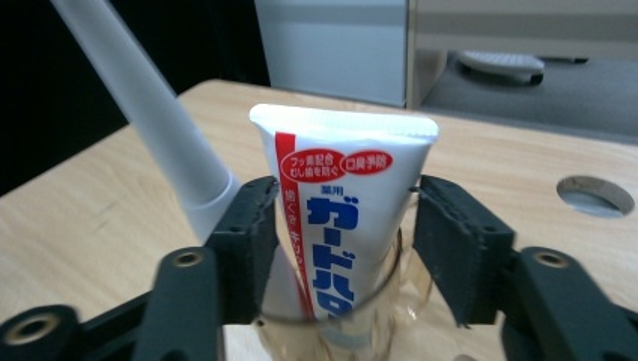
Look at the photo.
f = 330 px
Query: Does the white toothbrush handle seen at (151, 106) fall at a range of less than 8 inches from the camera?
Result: Yes
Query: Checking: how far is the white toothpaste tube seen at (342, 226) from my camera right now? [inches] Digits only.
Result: 4.1
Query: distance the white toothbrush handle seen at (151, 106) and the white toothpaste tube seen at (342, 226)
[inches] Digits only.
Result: 3.1
